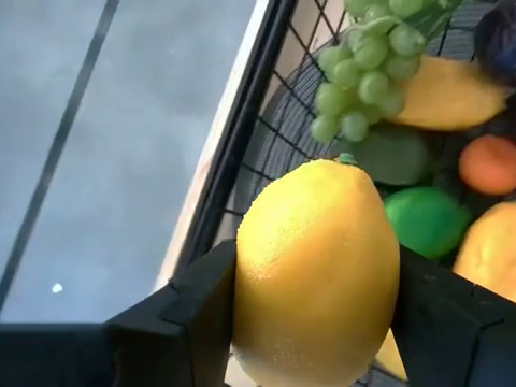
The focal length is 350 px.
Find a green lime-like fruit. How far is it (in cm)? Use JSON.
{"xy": [428, 218], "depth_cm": 22.7}
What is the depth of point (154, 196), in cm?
137.4
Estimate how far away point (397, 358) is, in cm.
22.2
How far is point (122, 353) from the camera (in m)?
0.041
